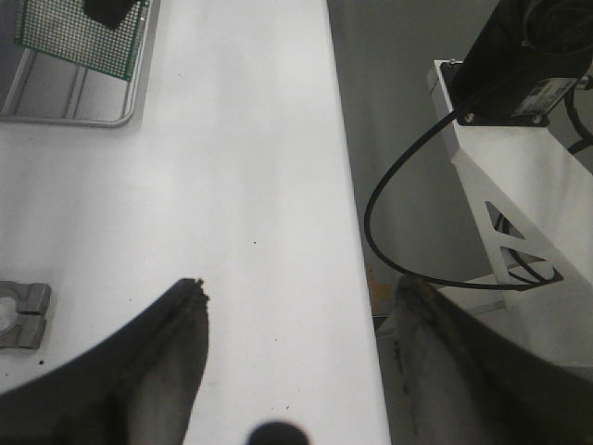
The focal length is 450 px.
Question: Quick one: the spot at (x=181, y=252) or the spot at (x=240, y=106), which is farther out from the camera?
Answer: My answer is the spot at (x=240, y=106).

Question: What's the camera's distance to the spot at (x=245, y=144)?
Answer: The spot at (x=245, y=144) sits about 383 mm away.

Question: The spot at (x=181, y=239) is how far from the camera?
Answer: 331 mm or so.

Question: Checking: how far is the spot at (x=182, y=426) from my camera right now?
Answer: Around 102 mm.

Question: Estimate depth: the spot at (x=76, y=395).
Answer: 66 mm or so.

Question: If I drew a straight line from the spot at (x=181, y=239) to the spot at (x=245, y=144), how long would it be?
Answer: It's about 101 mm.

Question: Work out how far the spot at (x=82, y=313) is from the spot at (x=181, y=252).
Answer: That's roughly 72 mm.

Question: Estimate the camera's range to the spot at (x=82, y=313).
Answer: It's 294 mm away.

